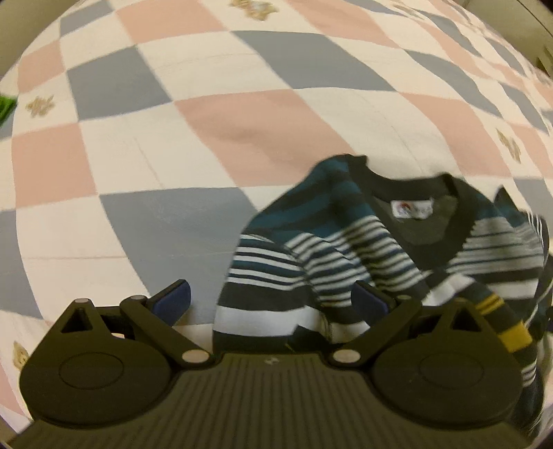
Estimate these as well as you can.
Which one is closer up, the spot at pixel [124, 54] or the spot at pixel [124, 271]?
the spot at pixel [124, 271]

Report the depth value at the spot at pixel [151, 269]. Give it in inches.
7.7 in

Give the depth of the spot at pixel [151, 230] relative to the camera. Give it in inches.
8.1 in

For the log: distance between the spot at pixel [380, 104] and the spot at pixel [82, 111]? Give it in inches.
14.9 in

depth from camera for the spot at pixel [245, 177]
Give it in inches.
9.2 in

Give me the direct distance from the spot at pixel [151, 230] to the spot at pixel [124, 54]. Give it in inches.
10.8 in

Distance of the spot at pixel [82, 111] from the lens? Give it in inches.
9.7 in

